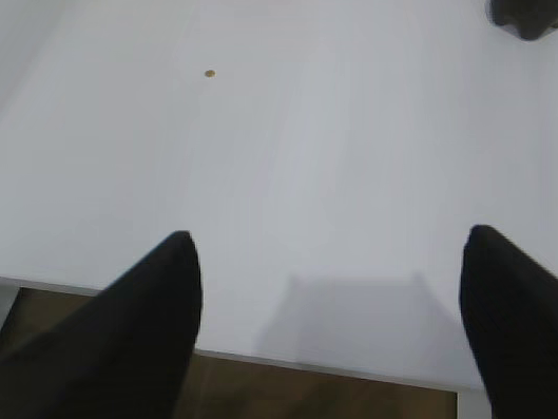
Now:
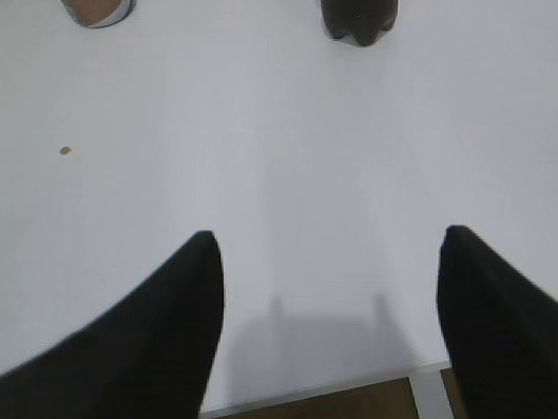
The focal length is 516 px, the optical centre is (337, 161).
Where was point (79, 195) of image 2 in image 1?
[210, 118]
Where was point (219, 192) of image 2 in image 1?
[338, 153]
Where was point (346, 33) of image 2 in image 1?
[511, 21]
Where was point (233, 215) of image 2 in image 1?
[345, 179]
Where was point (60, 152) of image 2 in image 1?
[205, 74]
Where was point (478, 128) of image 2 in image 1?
out of view
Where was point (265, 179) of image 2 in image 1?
[385, 153]
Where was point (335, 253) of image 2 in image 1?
[437, 249]
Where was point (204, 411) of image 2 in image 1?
[273, 357]
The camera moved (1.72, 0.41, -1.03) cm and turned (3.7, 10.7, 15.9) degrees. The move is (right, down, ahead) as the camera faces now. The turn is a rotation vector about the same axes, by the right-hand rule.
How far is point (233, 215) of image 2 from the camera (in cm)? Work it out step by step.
Match in image 1: (345, 179)
Lens distortion: small
Without the rotation = (345, 179) rotated by (-3.7, -10.7, -15.9) degrees = (258, 223)
Parallax in x = 258 - 233 = 25 px
Pixels from centre = 258 - 337 = -79 px
Depth = (focal length × move right - pixels from centre × move ahead) / parallax = (516 × 1.72 - (-79) × (-1.03)) / 25 = (887.52 - 81.37) / 25 = 806.15 / 25 = 32.2 cm
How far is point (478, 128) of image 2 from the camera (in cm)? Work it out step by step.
Match in image 1: out of view, so can't triangulate
Estimated depth ≈ 35.1 cm
